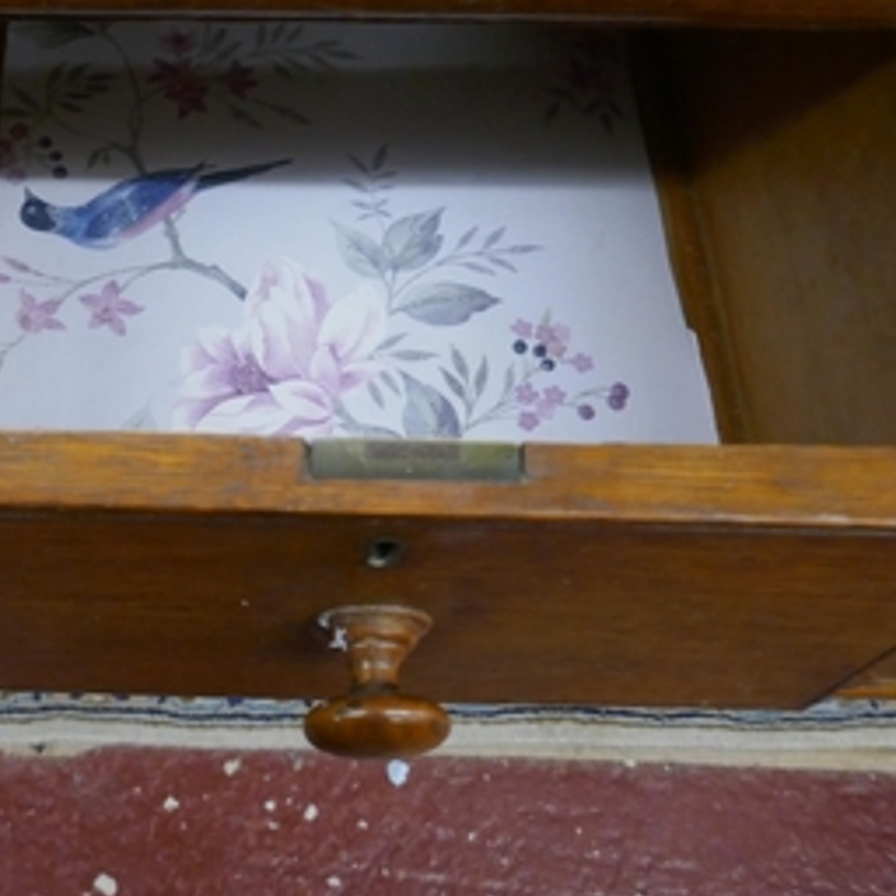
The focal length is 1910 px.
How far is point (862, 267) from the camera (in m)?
0.750
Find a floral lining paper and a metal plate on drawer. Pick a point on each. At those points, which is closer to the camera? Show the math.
Floral lining paper: pixel (330, 239), depth ≈ 89.2 cm
Metal plate on drawer: pixel (414, 460), depth ≈ 63.4 cm
Depths: 63.4 < 89.2
Answer: metal plate on drawer
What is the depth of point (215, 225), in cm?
89.7
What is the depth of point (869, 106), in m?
0.745
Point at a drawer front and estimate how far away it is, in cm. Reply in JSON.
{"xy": [355, 561], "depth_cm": 66.3}
